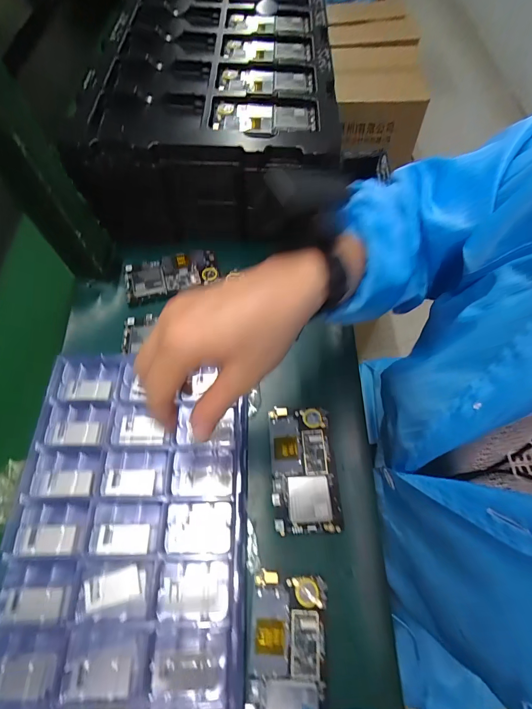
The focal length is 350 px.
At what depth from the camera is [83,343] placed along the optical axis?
1.421 ft

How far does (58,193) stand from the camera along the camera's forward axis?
346 millimetres

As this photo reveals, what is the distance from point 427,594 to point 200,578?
0.19 meters

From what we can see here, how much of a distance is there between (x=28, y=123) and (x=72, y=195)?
0.07 m

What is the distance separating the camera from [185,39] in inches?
20.13

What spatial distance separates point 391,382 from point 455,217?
146mm

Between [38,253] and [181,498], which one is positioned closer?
[181,498]

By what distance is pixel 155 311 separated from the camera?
453mm

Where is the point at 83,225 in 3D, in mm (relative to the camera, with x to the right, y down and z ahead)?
(-206, -145, 391)

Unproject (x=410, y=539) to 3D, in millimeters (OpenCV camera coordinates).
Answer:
(120, 154, 289)

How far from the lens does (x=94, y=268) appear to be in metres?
0.43

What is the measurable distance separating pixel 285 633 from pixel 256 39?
28.74 inches

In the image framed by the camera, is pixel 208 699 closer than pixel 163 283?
Yes

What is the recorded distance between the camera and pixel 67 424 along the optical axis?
351mm

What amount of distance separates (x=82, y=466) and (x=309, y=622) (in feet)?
0.82

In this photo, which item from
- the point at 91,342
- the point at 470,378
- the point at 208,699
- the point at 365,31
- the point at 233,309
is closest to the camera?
the point at 233,309

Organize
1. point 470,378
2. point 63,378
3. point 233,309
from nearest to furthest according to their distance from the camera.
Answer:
1. point 233,309
2. point 470,378
3. point 63,378

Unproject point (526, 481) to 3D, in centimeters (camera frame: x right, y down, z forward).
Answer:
(14.9, 7.3, 19.8)

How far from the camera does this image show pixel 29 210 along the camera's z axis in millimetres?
358

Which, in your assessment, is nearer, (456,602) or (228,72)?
(456,602)

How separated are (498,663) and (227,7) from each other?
834 millimetres

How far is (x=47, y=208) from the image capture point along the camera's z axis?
1.168 feet

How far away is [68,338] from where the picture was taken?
0.43 m
